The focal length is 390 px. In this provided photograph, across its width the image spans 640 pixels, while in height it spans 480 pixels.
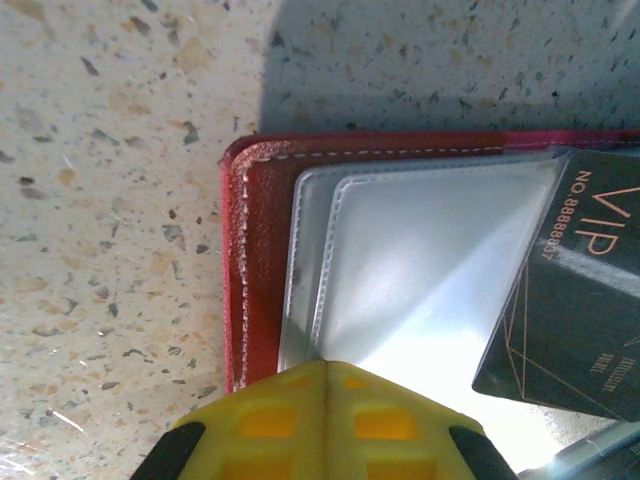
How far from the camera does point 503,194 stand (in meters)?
0.084

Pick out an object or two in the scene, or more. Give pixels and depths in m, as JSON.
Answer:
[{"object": "black credit card", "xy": [590, 290], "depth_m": 0.092}]

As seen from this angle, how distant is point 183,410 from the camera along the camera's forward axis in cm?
8.9

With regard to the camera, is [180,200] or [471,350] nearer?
[180,200]

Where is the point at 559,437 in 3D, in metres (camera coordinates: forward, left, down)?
(0.218, -0.136, 0.112)

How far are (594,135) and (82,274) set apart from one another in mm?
115

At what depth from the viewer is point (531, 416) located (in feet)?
0.591

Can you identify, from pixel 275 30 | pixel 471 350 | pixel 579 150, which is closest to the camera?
pixel 275 30

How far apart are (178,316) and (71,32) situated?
0.165ft

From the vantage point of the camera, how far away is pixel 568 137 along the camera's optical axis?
0.290 ft

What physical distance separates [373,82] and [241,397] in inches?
2.47

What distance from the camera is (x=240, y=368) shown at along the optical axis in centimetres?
8.4

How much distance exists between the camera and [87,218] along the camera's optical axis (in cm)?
6.2

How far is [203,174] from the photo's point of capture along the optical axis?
2.62 inches

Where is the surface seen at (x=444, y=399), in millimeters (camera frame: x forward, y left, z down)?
(125, -40, 52)

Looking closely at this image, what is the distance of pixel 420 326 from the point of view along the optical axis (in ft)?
0.318

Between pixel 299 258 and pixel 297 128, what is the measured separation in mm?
24

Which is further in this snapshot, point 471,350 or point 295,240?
point 471,350
